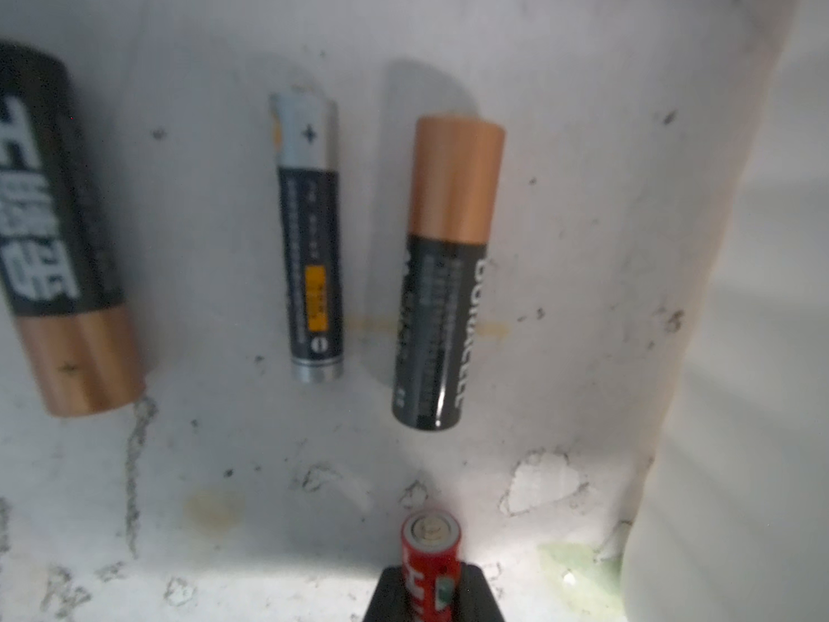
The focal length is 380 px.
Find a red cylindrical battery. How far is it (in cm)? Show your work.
Pixel: (429, 531)
Edge pixels: (406, 589), (455, 589)
Size in pixels = 455 - 406 = 49 px
Physical size: about 1.1 cm
Distance from the camera = focal length * physical size / size in pixels = 380 * 1.1 / 49 = 8.5 cm
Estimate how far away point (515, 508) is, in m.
0.10
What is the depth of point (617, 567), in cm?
10.8
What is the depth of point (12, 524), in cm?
8.2
